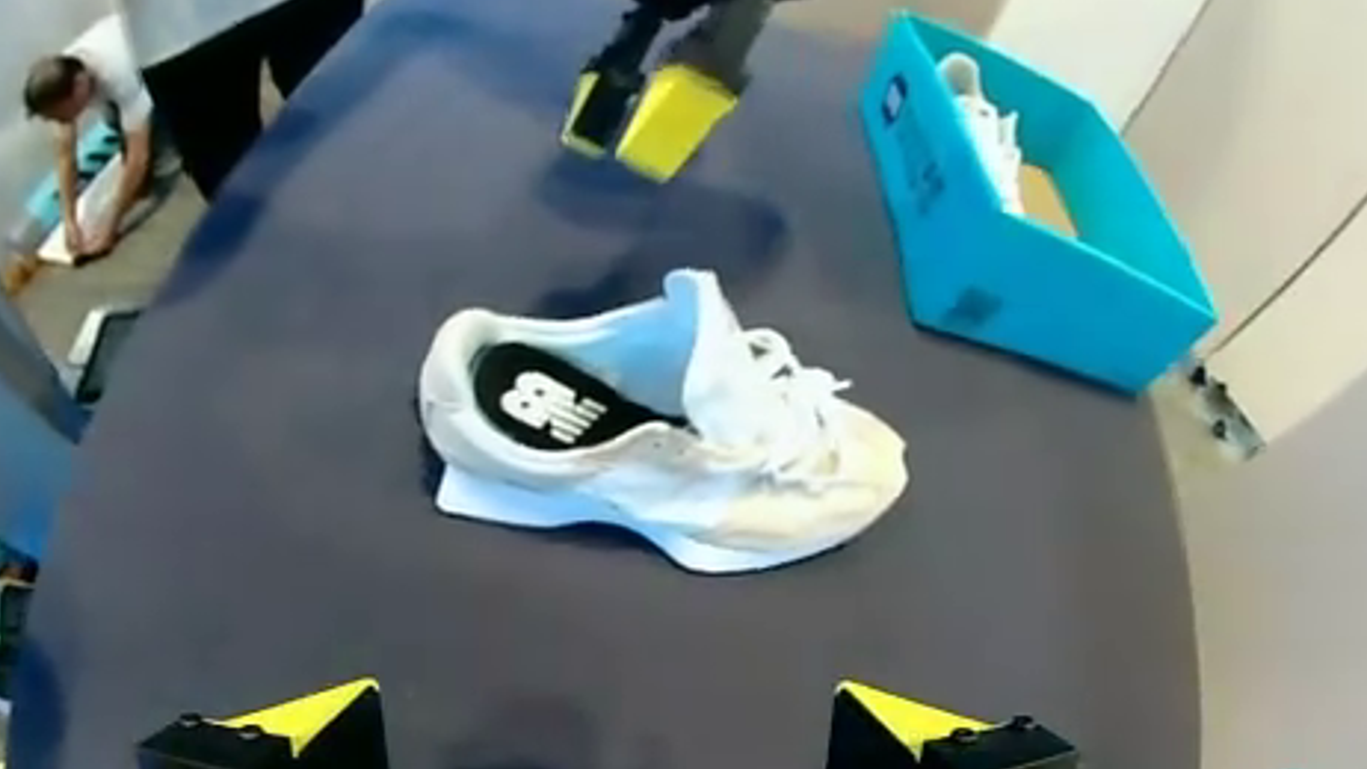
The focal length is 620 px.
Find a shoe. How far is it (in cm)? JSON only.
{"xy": [643, 391], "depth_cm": 35.4}
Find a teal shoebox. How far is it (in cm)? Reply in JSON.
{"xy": [1090, 288], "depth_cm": 37.6}
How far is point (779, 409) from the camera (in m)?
0.303
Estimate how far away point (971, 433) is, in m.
0.430
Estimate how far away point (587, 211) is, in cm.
48.2
